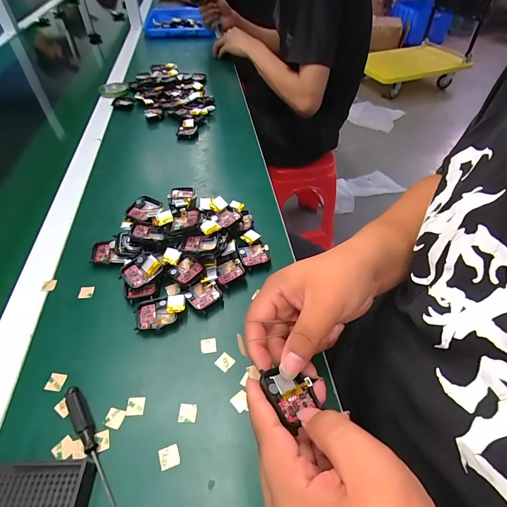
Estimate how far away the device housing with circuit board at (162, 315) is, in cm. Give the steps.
Edge pixels: (136, 312), (184, 310)
Actual size ≈ 5.3 cm
Size in pixels = √((184 - 136)² + (312 - 310)²) = 48 px
Focal length ≈ 320 px
Distance from the camera = focal length × actual size / size in pixels = 320 × 5.3 / 48 = 35.3 cm
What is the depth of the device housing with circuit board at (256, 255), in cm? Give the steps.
Edge pixels: (240, 258), (269, 252)
Actual size ≈ 3.8 cm
Size in pixels = √((269 - 240)² + (258 - 252)²) = 30 px
Distance from the camera = focal length × actual size / size in pixels = 320 × 3.8 / 30 = 40.5 cm
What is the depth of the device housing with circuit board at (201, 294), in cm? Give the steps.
Edge pixels: (188, 302), (217, 285)
Actual size ≈ 3.9 cm
Size in pixels = √((217 - 188)² + (302 - 285)²) = 34 px
Distance from the camera = focal length × actual size / size in pixels = 320 × 3.9 / 34 = 36.7 cm
